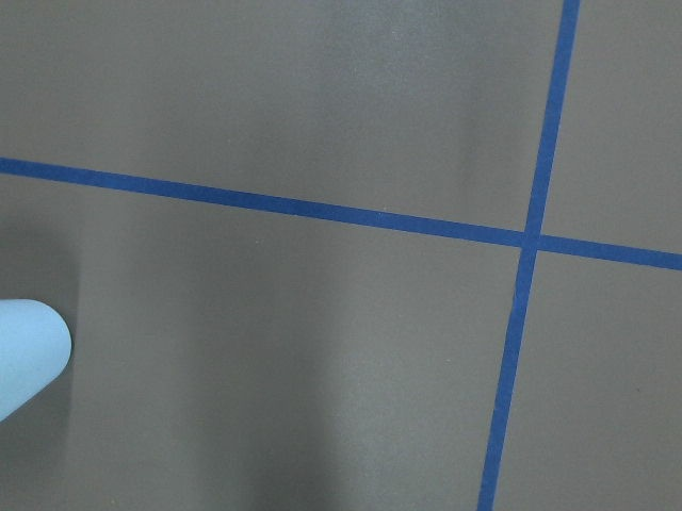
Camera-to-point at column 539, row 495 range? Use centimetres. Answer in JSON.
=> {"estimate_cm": 31.7}
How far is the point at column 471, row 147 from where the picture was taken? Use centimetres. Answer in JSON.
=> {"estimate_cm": 30.4}
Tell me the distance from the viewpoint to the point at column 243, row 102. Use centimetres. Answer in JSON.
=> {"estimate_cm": 30.6}
